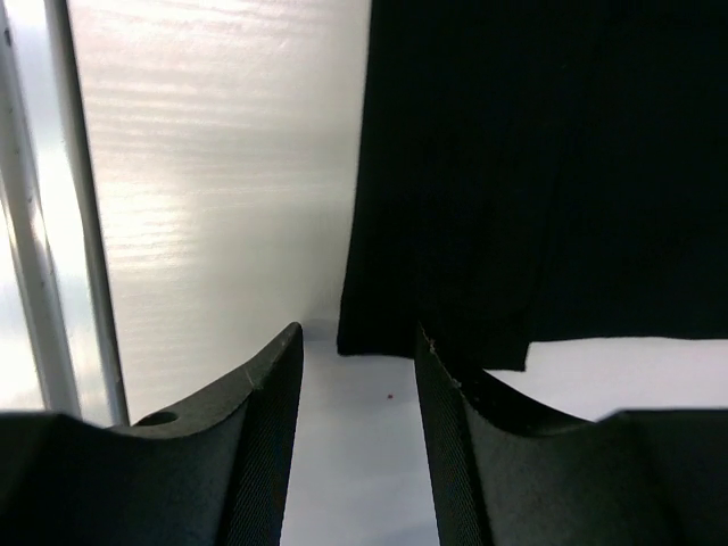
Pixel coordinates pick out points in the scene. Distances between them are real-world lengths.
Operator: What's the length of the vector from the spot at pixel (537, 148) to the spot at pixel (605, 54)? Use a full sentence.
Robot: The distance separating the spot at pixel (537, 148) and the spot at pixel (605, 54) is roughly 0.035 m.
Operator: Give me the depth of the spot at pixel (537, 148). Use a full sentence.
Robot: Looking through the camera, the spot at pixel (537, 148) is about 0.148 m away.
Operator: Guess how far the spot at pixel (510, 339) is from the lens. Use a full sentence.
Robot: Looking through the camera, the spot at pixel (510, 339) is about 0.173 m away.
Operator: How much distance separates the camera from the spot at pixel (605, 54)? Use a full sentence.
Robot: In camera coordinates, the spot at pixel (605, 54) has a depth of 0.141 m.
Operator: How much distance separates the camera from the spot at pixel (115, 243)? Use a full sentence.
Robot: The camera is separated from the spot at pixel (115, 243) by 0.131 m.
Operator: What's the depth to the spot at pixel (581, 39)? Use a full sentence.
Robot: The camera's distance to the spot at pixel (581, 39) comes out to 0.138 m.
